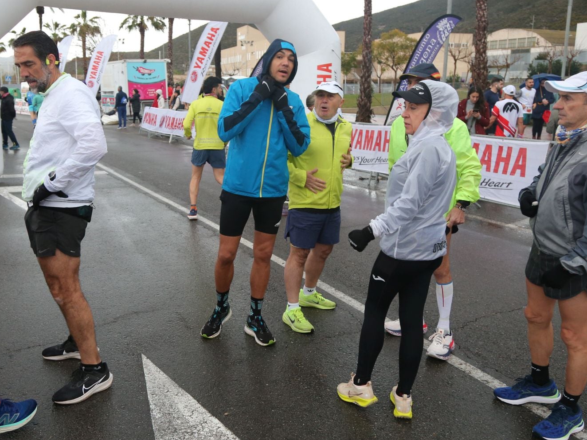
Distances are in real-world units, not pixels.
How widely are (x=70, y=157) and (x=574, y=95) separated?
267cm

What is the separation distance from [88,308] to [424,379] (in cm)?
220

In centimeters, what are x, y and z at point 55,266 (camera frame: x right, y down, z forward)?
(-136, 27, 270)

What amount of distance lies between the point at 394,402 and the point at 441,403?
337mm

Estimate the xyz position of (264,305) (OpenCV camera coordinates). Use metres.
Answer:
(-0.27, 0.75, 4.38)

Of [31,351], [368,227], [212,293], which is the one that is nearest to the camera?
[368,227]

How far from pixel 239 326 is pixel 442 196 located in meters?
2.00

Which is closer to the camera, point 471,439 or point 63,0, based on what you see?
point 471,439

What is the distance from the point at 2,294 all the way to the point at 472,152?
4137mm

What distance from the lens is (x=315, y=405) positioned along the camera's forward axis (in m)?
3.04

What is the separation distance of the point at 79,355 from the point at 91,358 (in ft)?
1.81

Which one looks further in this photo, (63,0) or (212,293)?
(63,0)

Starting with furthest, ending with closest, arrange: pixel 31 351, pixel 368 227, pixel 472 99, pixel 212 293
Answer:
pixel 472 99, pixel 212 293, pixel 31 351, pixel 368 227

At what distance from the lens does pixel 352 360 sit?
11.7ft

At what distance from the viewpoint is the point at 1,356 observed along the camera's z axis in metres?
3.30

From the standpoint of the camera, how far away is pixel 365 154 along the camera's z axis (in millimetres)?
10518

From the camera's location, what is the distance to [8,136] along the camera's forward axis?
15182 mm

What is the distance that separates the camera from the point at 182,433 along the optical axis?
2.70 meters

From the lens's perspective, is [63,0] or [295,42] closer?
[63,0]

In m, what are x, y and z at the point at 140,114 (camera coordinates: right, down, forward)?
(-8.84, -6.11, 27.40)

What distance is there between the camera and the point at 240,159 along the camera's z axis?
3.40 meters

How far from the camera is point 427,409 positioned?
3.08 meters

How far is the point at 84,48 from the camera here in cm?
5086
